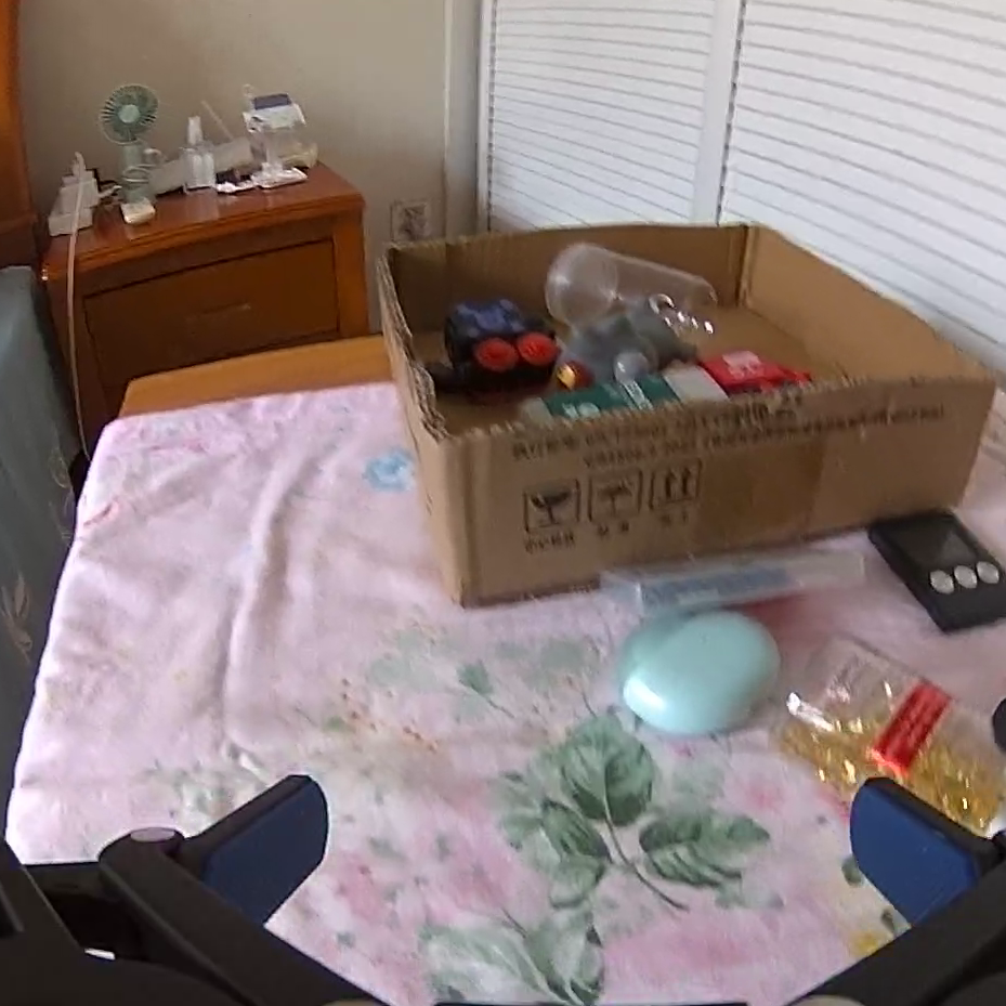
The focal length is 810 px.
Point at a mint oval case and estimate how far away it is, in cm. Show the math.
Pixel: (700, 674)
Edge pixels: (618, 677), (780, 669)
Apparent size = sqrt((780 - 618)**2 + (677 - 669)**2) = 162 px
Real size ~ 5.6 cm
Depth = focal length * real size / apparent size = 810 * 5.6 / 162 = 28.0 cm
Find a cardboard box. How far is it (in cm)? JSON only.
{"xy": [708, 473], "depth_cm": 30.4}
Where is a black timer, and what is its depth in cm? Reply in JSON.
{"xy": [946, 571], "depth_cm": 33.1}
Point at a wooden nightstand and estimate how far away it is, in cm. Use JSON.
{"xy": [210, 268], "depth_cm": 97.7}
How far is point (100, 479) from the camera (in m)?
0.367
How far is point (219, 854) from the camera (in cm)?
9.9
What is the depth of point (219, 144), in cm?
115.0
